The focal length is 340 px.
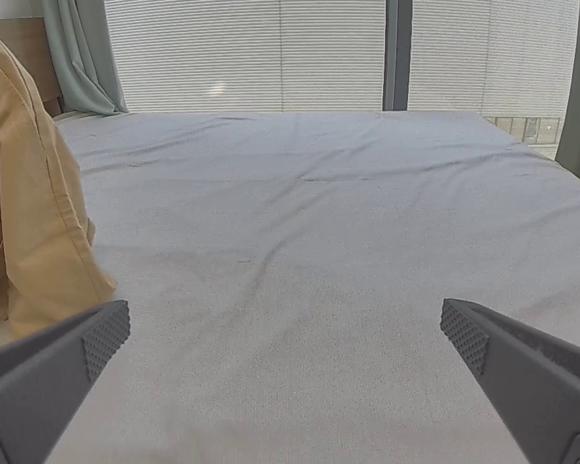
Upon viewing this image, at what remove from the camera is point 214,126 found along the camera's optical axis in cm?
121.2

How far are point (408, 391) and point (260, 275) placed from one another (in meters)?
0.267

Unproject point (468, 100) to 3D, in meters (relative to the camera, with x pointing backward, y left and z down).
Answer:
(-1.383, -0.848, -0.570)

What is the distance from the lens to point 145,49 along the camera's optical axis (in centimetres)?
133.5

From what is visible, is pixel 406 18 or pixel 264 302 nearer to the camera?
pixel 264 302

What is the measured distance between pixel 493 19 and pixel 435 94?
454mm

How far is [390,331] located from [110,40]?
1537 millimetres

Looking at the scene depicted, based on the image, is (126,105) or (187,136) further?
(126,105)

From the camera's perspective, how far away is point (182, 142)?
104.8cm

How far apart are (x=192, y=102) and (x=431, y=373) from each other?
1.491 metres

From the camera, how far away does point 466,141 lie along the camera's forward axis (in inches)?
40.70

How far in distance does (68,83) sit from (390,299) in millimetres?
1532

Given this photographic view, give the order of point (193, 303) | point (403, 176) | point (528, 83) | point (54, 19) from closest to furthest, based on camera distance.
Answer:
point (193, 303), point (403, 176), point (54, 19), point (528, 83)

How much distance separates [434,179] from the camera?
801 mm

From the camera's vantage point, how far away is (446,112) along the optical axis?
1333 mm

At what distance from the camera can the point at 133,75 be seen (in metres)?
1.398

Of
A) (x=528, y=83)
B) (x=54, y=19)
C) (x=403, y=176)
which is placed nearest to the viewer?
(x=403, y=176)

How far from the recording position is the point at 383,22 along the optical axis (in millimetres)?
1303

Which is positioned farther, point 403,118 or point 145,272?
point 403,118

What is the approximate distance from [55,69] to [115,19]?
14.36 inches

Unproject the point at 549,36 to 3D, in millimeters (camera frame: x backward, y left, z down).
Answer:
(-1186, -1276, -844)

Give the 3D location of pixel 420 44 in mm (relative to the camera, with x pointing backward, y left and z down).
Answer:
(-1250, -581, -779)

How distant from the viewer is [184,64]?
1.388m
